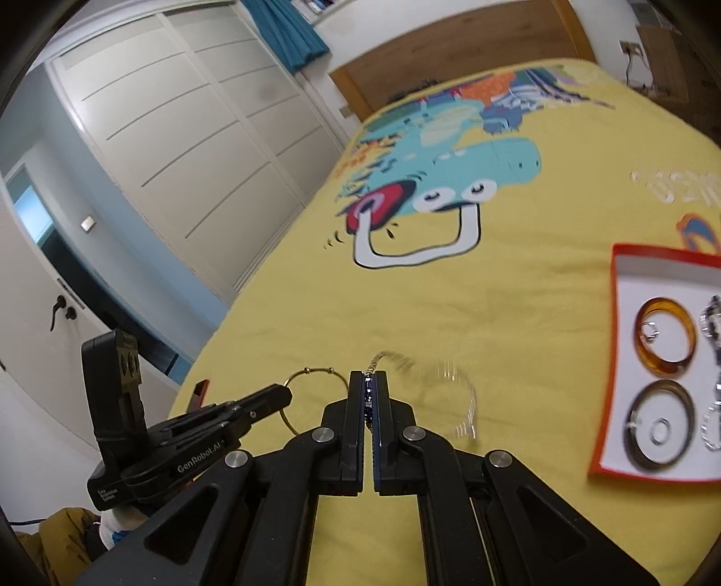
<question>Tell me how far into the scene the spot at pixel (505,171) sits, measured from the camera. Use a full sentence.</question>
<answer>Judging by eye, the spot at pixel (505,171) is 418 millimetres from the camera.</answer>
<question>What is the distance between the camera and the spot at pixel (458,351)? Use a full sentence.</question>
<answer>The z-distance from the camera to the spot at pixel (458,351) is 265 millimetres.</answer>
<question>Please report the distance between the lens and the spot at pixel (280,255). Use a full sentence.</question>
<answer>From the lens, the spot at pixel (280,255) is about 771 millimetres away.</answer>
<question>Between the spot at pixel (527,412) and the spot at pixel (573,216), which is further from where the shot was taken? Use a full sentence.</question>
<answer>Measured from the camera, the farther of the spot at pixel (573,216) and the spot at pixel (527,412) is the spot at pixel (573,216).</answer>
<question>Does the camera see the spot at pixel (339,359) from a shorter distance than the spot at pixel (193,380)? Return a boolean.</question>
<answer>True</answer>
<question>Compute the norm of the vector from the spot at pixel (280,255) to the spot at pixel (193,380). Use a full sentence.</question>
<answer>The spot at pixel (280,255) and the spot at pixel (193,380) sit about 431 millimetres from each other.</answer>
